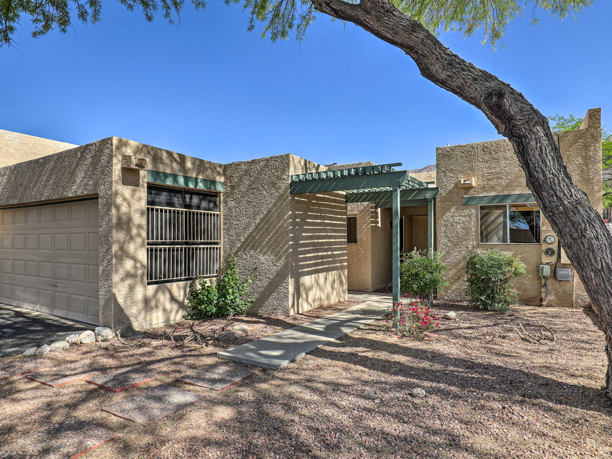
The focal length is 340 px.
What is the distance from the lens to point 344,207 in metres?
10.0

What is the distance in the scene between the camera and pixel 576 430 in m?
2.86

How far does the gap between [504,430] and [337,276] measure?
678cm

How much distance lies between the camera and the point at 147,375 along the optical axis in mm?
4203

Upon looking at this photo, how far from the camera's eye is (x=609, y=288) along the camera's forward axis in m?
3.09

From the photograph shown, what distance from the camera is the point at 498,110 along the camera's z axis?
3.51m

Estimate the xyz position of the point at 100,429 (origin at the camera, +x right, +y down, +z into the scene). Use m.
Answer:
(-1.79, 1.74, 2.94)

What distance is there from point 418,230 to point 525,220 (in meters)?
6.13

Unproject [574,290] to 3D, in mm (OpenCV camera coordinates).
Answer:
(6368, 1460, 8194)

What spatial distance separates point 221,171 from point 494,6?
21.3ft

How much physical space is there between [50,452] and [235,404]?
4.97 feet

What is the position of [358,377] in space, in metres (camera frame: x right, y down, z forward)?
(0.63, 1.80, 4.16)

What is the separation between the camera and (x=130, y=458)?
8.29ft

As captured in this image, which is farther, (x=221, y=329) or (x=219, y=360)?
(x=221, y=329)

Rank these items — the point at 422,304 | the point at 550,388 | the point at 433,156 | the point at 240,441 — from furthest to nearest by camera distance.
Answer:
the point at 433,156 > the point at 422,304 > the point at 550,388 > the point at 240,441

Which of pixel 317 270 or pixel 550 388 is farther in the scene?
pixel 317 270

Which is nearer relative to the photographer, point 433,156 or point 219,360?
point 219,360

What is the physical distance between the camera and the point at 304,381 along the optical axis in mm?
4027

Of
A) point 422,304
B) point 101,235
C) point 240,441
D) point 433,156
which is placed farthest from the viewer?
point 433,156

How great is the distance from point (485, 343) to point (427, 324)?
0.93 m

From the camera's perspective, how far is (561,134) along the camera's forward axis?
8222mm

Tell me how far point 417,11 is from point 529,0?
1930 mm

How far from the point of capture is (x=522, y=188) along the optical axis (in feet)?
28.0
